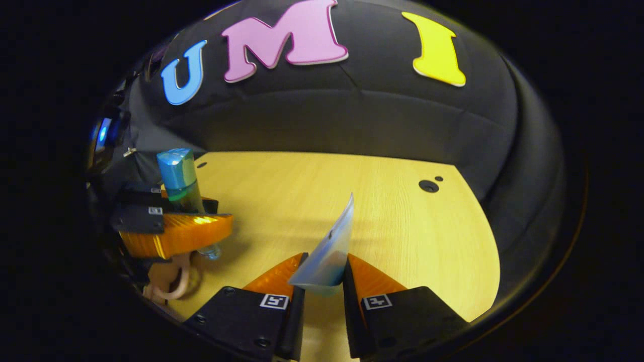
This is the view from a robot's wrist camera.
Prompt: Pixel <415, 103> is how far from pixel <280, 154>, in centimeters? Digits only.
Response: 47.5

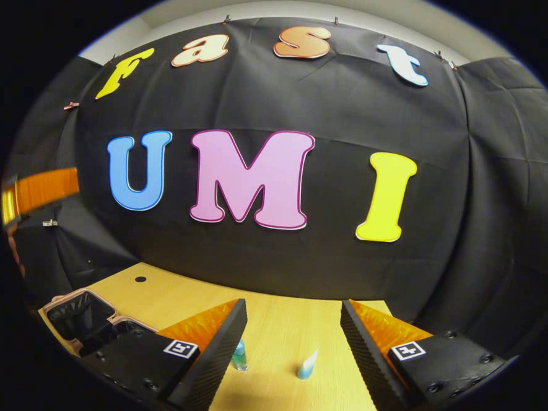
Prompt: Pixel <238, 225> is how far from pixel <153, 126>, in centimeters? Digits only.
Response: 49.7

